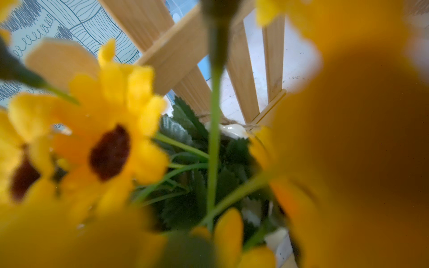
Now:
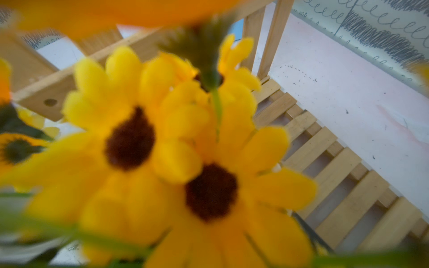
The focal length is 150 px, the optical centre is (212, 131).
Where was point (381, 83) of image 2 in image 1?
out of view
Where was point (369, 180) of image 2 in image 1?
out of view
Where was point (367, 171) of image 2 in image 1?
out of view
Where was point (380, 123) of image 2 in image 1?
out of view
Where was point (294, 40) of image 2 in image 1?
[294, 43]
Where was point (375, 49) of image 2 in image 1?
out of view
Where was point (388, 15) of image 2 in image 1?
out of view
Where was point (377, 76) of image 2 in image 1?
out of view
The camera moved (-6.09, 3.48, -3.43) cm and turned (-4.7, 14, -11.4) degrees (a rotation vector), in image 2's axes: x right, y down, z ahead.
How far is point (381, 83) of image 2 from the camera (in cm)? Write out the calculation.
Match in image 1: out of view, so can't triangulate
Depth by eye ~ 23.4 cm
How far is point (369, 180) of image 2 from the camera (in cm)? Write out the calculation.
Match in image 1: out of view, so can't triangulate
Depth by eye ~ 16.2 cm
